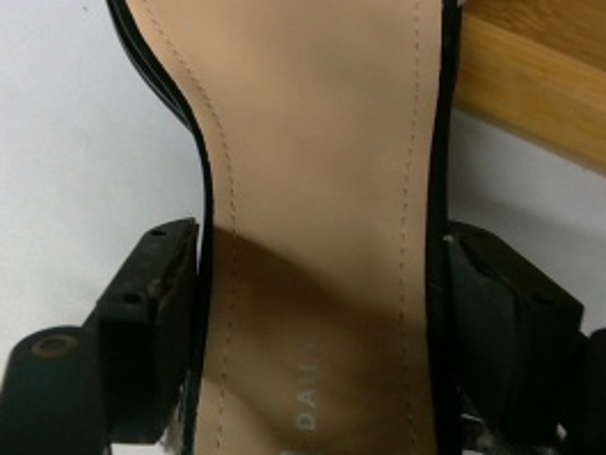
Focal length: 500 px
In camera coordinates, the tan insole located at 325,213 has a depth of 8 centimetres.
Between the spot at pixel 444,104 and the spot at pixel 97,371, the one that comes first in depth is the spot at pixel 97,371.
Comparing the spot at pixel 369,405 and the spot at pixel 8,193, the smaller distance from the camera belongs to the spot at pixel 369,405.
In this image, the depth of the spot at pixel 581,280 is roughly 13 centimetres.
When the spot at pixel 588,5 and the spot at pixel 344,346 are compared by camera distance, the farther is the spot at pixel 588,5.
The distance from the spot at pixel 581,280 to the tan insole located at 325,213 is 9 centimetres.
